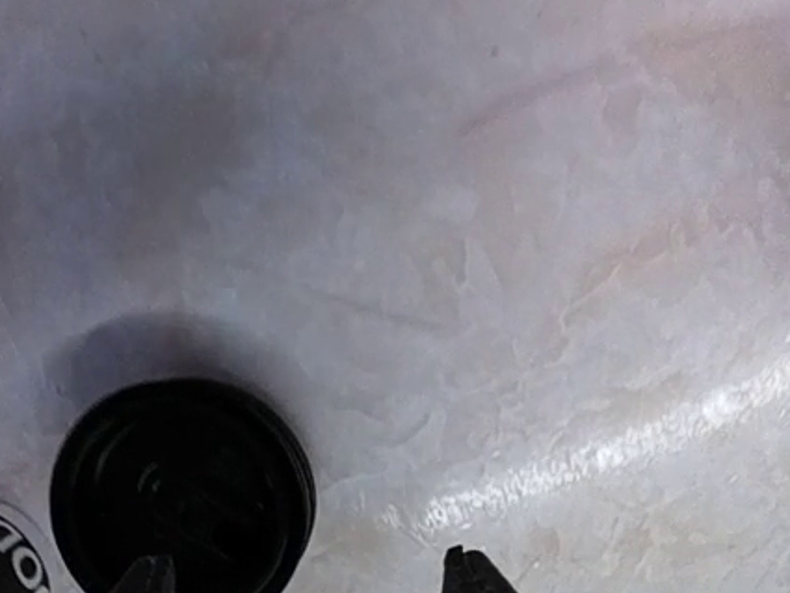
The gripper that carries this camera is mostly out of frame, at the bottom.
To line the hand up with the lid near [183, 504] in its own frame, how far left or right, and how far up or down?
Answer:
4.6 centimetres left, then 10.1 centimetres down
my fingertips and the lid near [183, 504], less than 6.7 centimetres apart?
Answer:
nope
